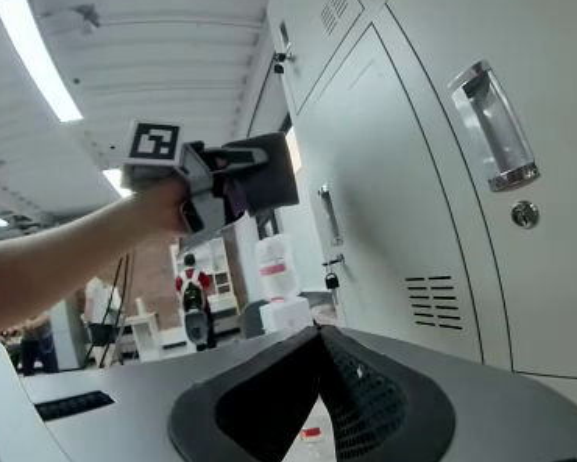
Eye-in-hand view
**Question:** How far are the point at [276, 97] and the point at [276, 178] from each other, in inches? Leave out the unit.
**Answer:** 85.1

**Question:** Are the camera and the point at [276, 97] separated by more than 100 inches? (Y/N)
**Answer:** N

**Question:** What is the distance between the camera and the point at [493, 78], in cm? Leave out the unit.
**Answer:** 12.2

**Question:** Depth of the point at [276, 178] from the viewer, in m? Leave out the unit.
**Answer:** 0.352

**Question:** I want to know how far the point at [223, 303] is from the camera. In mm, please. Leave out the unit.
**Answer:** 4227

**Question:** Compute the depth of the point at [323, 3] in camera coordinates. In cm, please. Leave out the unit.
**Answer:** 30.3

